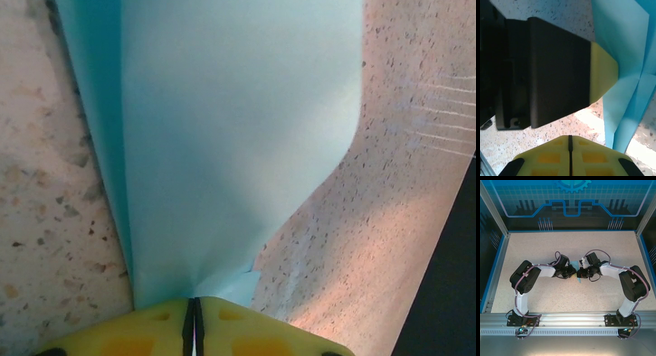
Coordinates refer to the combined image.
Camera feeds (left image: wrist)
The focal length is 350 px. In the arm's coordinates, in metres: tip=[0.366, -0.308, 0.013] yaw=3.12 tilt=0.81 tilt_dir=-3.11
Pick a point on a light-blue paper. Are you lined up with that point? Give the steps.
Light-blue paper: pixel (233, 102)
Going straight down, the gripper lands at: (185, 306)
Error right in the image ≈ 0.016 m
Error up in the image ≈ 0.052 m
Image right, in the arm's axes = (cos(yaw), sin(yaw)) = (cos(3.12), sin(3.12)) = (-1.000, 0.022)
Image up, in the arm's axes = (-sin(yaw), cos(yaw)) = (-0.022, -1.000)
Move = error right * image right + error up * image up = 0.016 * (-1.000, 0.022) + 0.052 * (-0.022, -1.000) = (-0.017, -0.052) m
New position = tip + move = (0.366, -0.308) + (-0.017, -0.052) = (0.349, -0.360) m
Length of the move = sqrt((-0.017)^2 + (-0.052)^2) = 0.055 m
Lined up (within 0.02 m)? 0.055 >= 0.02, so no
